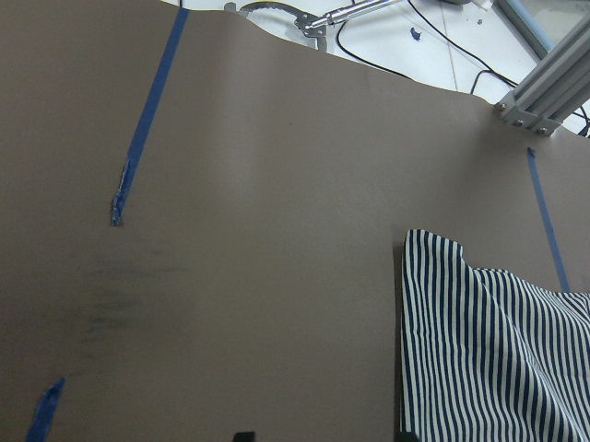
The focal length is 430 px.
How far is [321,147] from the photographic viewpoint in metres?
0.395

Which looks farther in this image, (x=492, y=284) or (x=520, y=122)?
(x=520, y=122)

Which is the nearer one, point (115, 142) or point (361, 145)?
point (115, 142)

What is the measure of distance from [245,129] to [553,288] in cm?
31.8

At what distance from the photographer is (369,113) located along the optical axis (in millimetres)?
437

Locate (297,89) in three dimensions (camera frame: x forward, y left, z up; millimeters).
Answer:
(423, -2, 132)

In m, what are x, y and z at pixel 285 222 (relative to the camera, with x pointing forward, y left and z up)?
(0.344, 0.008, 0.001)

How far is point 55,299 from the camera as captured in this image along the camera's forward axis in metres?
0.265

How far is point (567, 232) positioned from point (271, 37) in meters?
0.366

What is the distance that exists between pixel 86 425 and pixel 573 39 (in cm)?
51.5

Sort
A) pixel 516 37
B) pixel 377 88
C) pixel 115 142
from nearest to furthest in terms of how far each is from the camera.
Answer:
pixel 115 142, pixel 377 88, pixel 516 37

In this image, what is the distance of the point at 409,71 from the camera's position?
67.8 cm

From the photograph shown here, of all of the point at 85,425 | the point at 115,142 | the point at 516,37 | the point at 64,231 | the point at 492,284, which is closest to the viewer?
the point at 85,425

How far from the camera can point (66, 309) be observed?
26.4 cm

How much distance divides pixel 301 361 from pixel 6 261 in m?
0.200

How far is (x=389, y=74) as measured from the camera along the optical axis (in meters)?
0.480

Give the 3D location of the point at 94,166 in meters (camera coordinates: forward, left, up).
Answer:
(0.317, 0.149, 0.043)

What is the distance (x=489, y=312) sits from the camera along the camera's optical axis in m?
0.339

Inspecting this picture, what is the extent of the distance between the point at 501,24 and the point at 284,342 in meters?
0.840

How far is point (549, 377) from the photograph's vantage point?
341 mm

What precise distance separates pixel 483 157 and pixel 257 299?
0.301 meters

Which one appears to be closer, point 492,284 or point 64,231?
point 64,231

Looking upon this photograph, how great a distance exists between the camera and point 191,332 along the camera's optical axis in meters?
0.280
